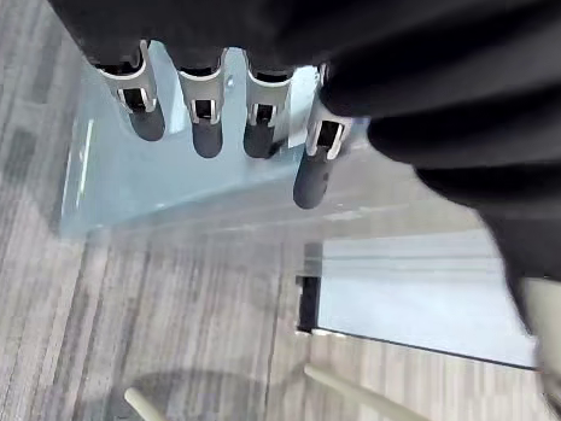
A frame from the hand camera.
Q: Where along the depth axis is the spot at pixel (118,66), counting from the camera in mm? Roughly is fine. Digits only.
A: 118
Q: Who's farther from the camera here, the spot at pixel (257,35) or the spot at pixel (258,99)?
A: spot at pixel (258,99)
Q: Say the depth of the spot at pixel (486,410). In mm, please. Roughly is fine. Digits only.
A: 1267
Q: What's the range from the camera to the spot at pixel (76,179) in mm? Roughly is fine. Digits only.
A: 536
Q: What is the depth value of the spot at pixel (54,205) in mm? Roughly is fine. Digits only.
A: 549
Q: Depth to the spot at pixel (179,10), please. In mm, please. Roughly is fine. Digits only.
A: 81
